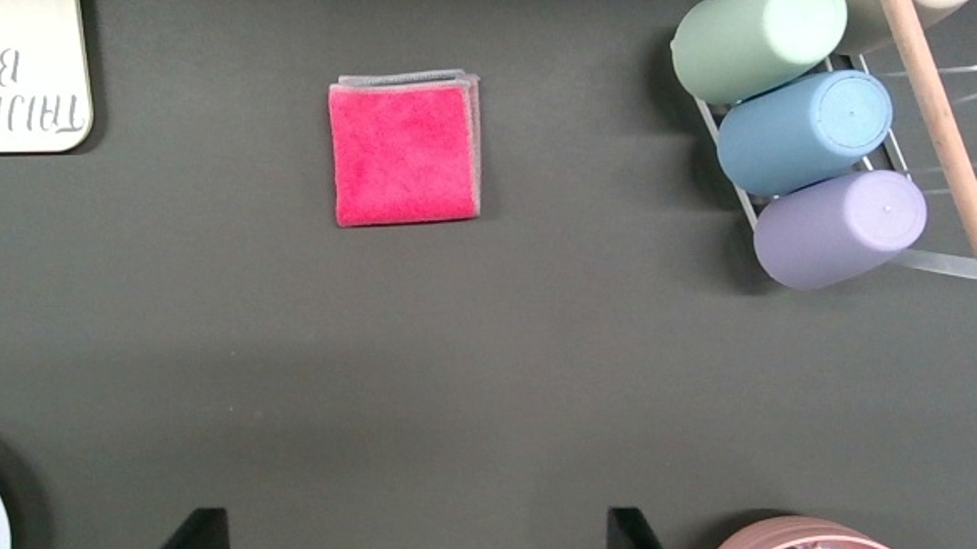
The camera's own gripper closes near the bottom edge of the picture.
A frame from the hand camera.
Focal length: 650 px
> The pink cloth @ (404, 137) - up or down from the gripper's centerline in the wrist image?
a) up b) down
a)
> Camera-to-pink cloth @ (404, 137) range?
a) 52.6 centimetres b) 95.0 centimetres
a)
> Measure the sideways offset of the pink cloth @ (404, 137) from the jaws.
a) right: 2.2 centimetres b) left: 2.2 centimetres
b)
